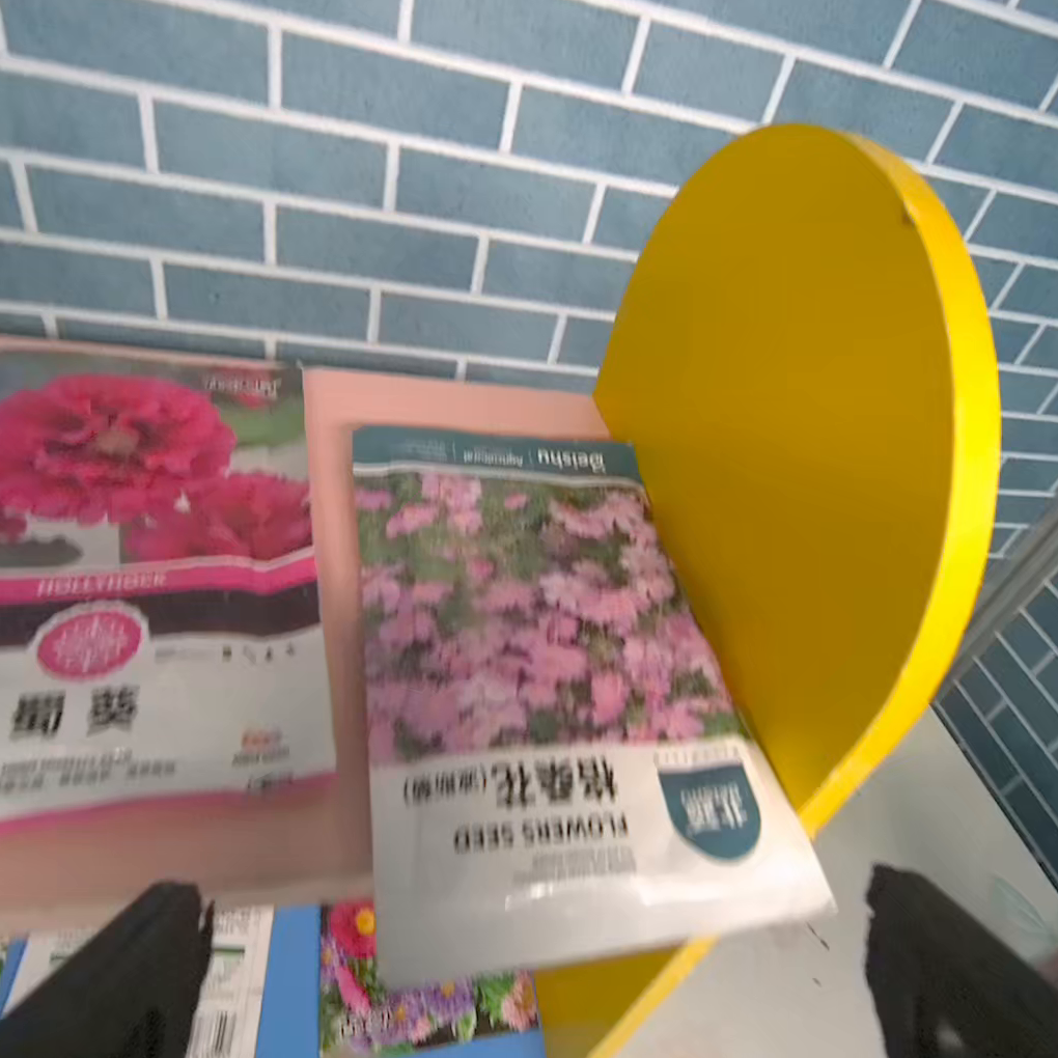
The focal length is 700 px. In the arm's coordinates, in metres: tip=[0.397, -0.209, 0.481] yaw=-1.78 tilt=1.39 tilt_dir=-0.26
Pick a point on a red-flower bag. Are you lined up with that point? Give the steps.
Red-flower bag: pixel (76, 601)
Where the gripper would land if lowered vertically: (452, 1052)
Offset right in the image ≈ -0.110 m
Offset up in the image ≈ 0.087 m
Image right, in the arm's axes = (cos(yaw), sin(yaw)) = (cos(-1.78), sin(-1.78)) = (-0.208, -0.978)
Image up, in the arm's axes = (-sin(yaw), cos(yaw)) = (0.978, -0.208)
Move = offset right · image right + offset up · image up = -0.110 · (-0.208, -0.978) + 0.087 · (0.978, -0.208) = (0.108, 0.089) m
New position = tip + move = (0.397, -0.209) + (0.108, 0.089) = (0.505, -0.120) m
Length of the move = √(0.108² + 0.089²) = 0.140 m
Lined up (within 0.02 m)? 0.140 ≥ 0.02, so no
